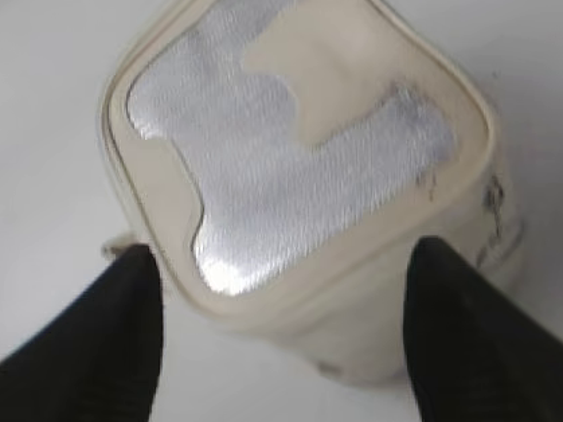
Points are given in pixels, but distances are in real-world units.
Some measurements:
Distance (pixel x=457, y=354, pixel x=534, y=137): 30.9cm
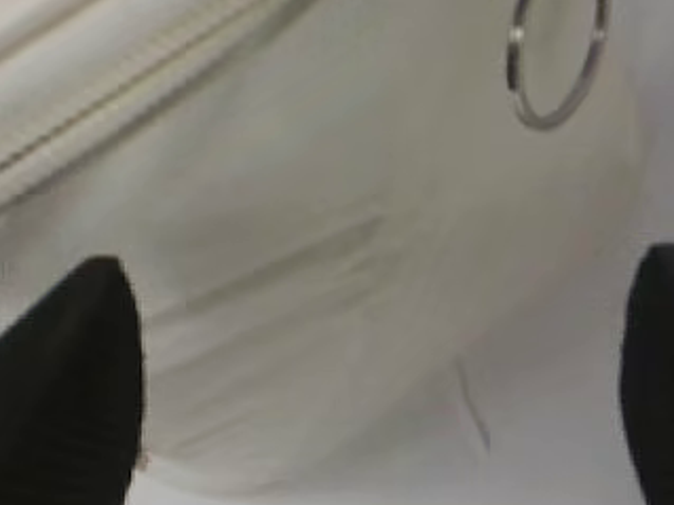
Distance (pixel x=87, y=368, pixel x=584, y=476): 9.2cm
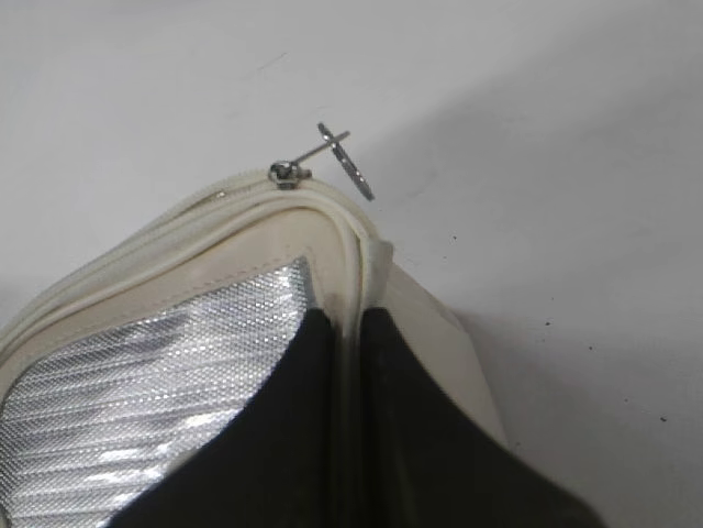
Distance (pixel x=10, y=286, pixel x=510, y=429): 31.0cm
